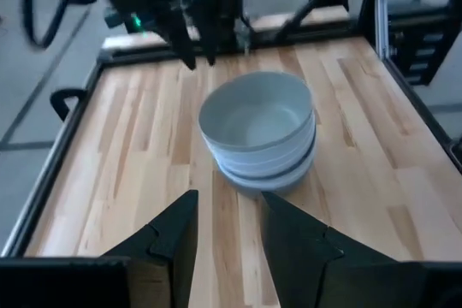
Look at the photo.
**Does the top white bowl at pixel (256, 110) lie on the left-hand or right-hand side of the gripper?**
right

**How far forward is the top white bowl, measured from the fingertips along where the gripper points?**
approximately 33.8 cm

